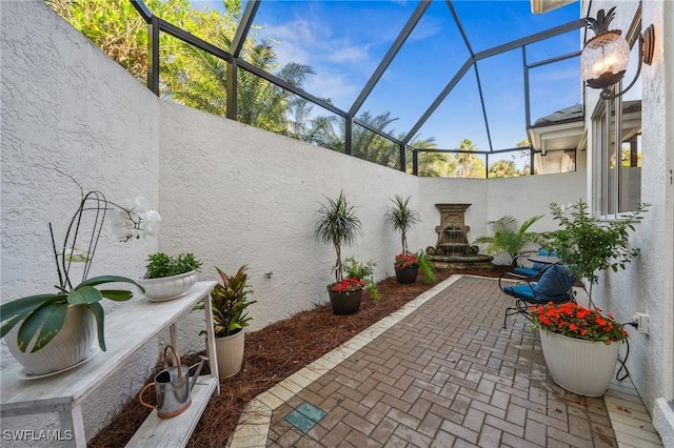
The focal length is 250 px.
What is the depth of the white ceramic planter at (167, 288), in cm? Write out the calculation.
Opposite edges: (137, 282), (197, 273)
True size ≈ 38.1 cm
Size in pixels = √((197 - 137)² + (282 - 273)²) = 61 px
Depth = focal length × true size / size in pixels = 250 × 38.1 / 61 = 156.1 cm
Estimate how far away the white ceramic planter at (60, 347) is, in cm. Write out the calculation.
Opposite edges: (9, 351), (96, 325)
True size ≈ 34.4 cm
Size in pixels = √((96 - 9)² + (351 - 325)²) = 91 px
Depth = focal length × true size / size in pixels = 250 × 34.4 / 91 = 94.5 cm
